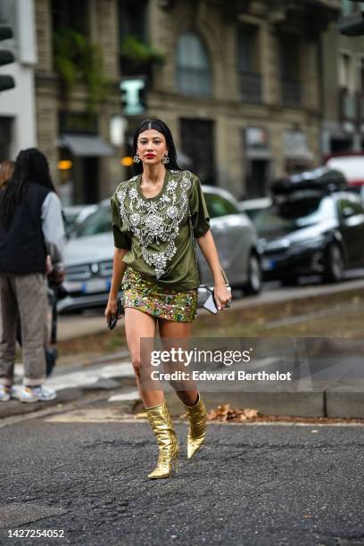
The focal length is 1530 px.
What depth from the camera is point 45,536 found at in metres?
6.14

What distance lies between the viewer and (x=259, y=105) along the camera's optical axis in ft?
161

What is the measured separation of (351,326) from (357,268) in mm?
12906

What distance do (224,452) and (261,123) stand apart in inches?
1629

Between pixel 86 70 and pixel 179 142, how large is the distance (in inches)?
251

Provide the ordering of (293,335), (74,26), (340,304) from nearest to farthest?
(293,335) < (340,304) < (74,26)

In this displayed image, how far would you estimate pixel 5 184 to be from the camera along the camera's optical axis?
35.4ft

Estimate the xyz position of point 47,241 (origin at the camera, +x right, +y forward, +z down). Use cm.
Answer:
(-94, 1070, -22)

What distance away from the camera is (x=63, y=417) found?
10.4 meters

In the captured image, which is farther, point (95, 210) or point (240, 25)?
point (240, 25)

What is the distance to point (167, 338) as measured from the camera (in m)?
7.37

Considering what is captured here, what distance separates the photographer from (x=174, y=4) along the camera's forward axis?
43272 millimetres

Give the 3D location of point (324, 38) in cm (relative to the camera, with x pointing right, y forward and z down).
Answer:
(513, 5519, -845)

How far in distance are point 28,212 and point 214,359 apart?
3431 mm

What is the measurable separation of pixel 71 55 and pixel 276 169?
13661 mm

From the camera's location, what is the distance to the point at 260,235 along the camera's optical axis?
86.7 ft

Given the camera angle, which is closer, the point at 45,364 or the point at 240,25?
the point at 45,364

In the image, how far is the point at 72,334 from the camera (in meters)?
17.1

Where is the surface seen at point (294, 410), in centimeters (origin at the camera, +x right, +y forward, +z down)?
(72, 977, 88)

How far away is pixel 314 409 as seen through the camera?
31.8 ft

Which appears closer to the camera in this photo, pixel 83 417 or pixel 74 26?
pixel 83 417

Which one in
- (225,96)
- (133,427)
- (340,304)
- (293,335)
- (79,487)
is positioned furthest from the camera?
(225,96)

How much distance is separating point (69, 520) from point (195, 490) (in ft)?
2.72
